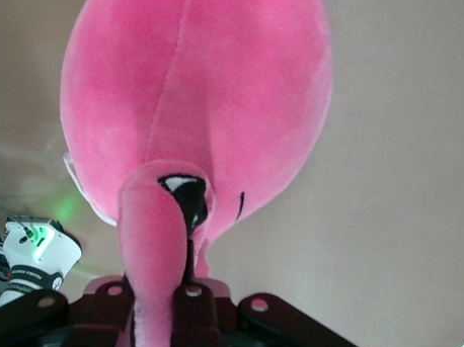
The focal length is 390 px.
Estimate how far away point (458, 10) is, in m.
0.459
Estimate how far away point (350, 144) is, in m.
0.626
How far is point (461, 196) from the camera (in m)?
0.637
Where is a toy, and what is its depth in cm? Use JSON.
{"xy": [201, 77], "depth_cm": 17.1}
